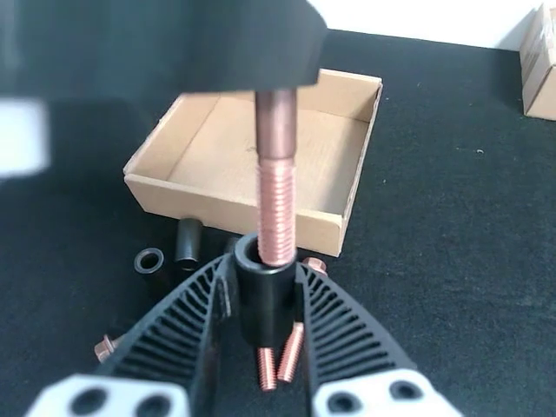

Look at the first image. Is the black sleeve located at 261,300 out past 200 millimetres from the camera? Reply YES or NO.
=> NO.
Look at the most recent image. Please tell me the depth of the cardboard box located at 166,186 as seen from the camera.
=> Looks like 265 millimetres.
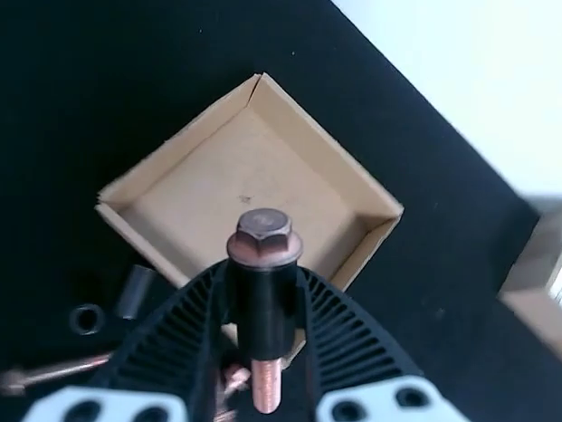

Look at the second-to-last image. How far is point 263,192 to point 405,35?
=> About 389 millimetres, straight-line.
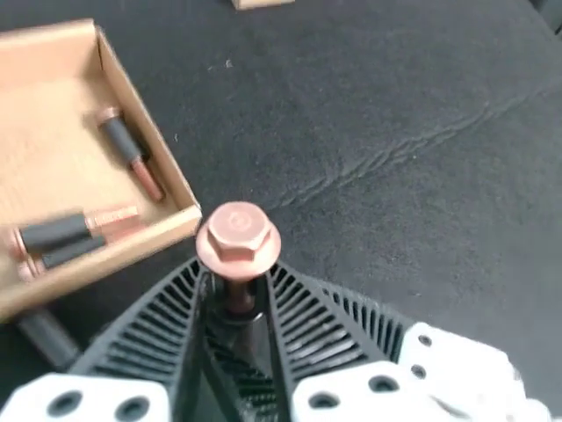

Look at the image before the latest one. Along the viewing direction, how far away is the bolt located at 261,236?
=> Somewhere near 112 millimetres.
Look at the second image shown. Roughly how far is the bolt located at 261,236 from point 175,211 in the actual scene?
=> roughly 200 millimetres
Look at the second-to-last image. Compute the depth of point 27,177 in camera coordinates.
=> That's 279 millimetres.
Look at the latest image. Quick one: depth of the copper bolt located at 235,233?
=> The copper bolt located at 235,233 sits about 104 millimetres away.
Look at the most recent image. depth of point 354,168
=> 322 millimetres or so.
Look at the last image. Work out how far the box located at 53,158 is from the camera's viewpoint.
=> 247 millimetres from the camera.
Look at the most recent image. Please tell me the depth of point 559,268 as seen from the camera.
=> It's about 350 millimetres away.
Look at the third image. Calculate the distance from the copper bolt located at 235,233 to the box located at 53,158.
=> 193 millimetres
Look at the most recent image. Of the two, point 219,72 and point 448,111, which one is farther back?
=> Point 448,111, it's more distant.
